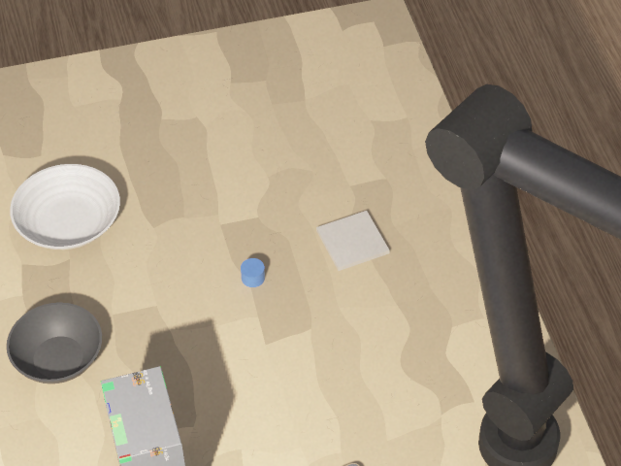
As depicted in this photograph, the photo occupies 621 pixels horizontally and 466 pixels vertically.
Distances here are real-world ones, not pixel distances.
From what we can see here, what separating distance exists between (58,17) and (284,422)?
1.629m

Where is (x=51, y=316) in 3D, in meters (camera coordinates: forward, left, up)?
(1.768, 0.312, -0.100)

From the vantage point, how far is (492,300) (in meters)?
1.471

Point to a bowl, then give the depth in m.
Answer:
[65,206], 1.900 m

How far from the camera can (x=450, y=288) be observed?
71.52 inches

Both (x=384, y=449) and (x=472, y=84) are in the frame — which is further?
(x=472, y=84)

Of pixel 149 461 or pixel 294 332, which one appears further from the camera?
pixel 294 332

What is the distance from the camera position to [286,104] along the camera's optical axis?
79.33 inches

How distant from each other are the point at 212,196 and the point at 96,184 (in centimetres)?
15.2

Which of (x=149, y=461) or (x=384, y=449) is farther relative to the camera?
(x=384, y=449)

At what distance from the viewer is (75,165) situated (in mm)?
1907

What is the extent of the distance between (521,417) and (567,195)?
1.024 feet

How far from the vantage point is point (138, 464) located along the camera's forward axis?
1.505 metres

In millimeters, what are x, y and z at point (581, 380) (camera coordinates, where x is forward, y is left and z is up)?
(2519, -467, -253)

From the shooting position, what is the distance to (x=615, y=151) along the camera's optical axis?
2.844m

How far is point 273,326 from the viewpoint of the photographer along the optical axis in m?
1.784

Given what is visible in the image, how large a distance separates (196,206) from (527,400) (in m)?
0.560

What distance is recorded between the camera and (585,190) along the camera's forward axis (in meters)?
1.340
